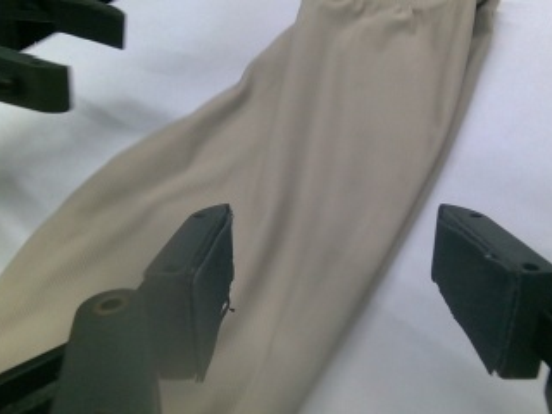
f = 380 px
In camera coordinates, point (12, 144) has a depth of 30 cm.
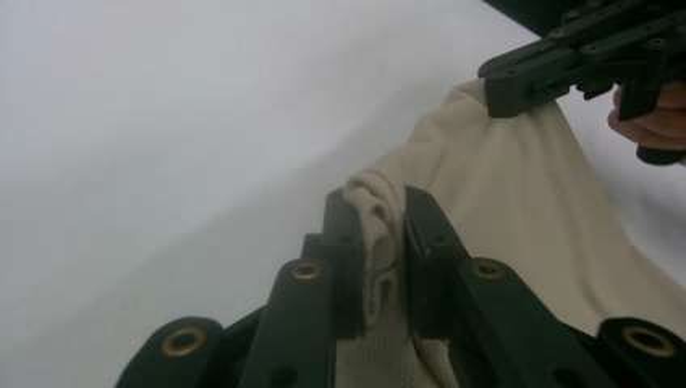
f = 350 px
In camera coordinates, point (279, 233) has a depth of 16 cm.
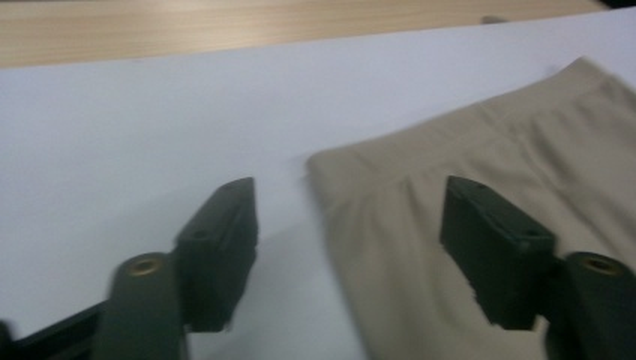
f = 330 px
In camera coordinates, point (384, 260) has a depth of 14 cm.
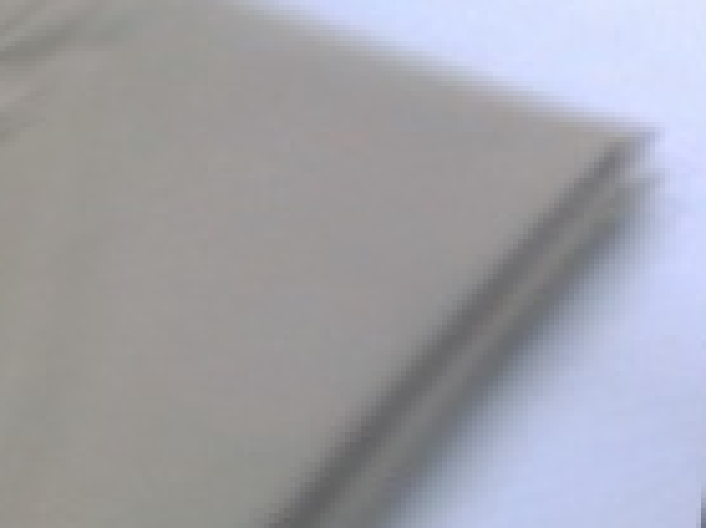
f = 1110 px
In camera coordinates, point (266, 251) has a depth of 21 cm.
